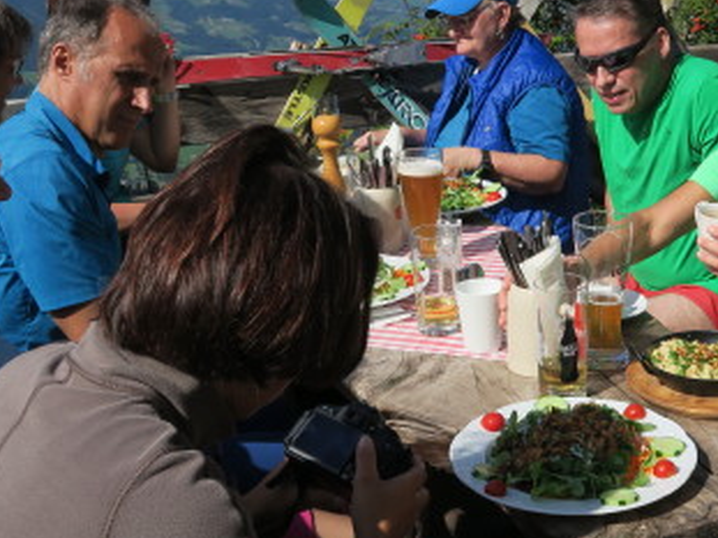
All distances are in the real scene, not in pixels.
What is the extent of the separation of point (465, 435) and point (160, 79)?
1891 millimetres

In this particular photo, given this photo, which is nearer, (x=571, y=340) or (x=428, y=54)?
(x=571, y=340)

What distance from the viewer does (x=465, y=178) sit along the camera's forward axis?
4.31m

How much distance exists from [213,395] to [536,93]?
10.3 feet

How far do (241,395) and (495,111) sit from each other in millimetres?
3169

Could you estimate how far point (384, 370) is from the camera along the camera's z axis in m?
2.70

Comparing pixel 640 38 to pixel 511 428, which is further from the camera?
pixel 640 38

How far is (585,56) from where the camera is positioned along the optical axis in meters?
3.98

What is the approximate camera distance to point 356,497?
1.87 meters

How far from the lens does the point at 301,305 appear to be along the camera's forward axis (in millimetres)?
1532

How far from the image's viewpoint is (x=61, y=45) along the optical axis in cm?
323

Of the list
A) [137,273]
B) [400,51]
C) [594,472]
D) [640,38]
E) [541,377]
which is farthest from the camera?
[400,51]

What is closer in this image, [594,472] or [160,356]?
[160,356]

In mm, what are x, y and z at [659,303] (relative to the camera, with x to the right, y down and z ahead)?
(1091, 127, 3223)

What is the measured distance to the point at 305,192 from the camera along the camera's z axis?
1.57 metres

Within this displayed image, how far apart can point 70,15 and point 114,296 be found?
199 cm

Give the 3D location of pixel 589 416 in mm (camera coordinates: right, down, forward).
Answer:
(539, 344, 2096)

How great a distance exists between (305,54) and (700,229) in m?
3.24

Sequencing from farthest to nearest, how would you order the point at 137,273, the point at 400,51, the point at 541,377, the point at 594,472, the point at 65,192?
the point at 400,51 > the point at 65,192 > the point at 541,377 > the point at 594,472 > the point at 137,273

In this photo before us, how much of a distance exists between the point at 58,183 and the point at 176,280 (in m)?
1.69

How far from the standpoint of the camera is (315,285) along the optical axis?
1.54 metres

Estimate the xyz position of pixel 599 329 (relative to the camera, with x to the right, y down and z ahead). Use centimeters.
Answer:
(68, 17, 254)

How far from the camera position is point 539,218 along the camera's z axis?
4226mm
